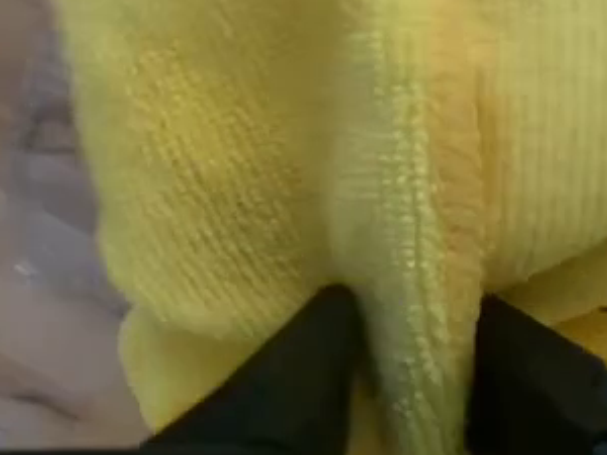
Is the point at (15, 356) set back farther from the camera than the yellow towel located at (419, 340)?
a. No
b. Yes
b. Yes

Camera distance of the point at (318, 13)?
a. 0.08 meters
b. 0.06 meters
a. 0.08 meters

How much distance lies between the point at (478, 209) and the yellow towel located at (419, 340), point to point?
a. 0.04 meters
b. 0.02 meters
b. 0.02 meters

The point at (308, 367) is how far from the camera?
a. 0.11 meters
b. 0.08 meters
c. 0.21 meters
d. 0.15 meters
b. 0.08 meters

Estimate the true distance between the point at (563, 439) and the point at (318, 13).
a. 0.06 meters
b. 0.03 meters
a. 0.06 meters

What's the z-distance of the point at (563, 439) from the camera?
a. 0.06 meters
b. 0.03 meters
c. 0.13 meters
a. 0.06 meters

